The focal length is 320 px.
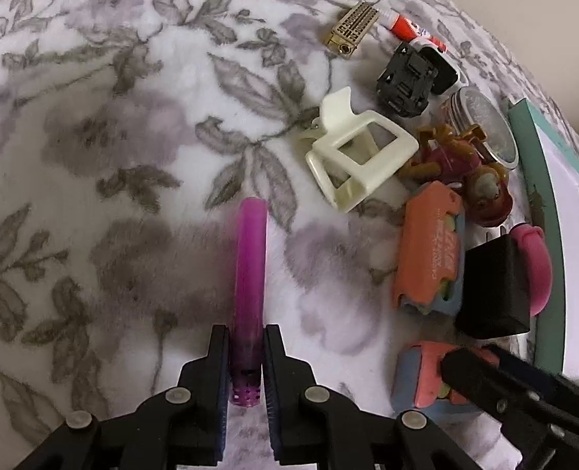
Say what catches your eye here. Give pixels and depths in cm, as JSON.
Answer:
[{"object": "floral blanket", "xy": [62, 157], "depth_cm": 11.7}, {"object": "translucent purple tube", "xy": [251, 271], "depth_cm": 11.5}]

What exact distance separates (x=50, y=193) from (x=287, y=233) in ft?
0.360

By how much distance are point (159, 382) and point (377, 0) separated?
363 mm

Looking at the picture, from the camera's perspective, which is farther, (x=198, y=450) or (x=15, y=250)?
(x=15, y=250)

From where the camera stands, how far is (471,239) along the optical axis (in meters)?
0.187

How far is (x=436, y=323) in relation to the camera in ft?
0.520

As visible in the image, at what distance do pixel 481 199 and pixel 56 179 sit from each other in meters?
0.226

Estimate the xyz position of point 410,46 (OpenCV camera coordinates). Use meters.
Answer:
(0.093, -0.137, 0.192)

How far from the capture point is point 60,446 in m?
0.045

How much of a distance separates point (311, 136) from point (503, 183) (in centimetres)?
12.6

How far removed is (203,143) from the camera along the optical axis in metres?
0.142

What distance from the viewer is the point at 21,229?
4.00 inches

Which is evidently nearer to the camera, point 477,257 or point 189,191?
point 189,191

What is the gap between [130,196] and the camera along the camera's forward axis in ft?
0.405

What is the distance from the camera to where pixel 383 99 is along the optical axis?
17.8cm

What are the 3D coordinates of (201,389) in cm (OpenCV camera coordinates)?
(-2.4, 4.3, 7.9)

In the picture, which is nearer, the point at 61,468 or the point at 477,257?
the point at 61,468

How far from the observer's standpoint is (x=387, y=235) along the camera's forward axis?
162 mm
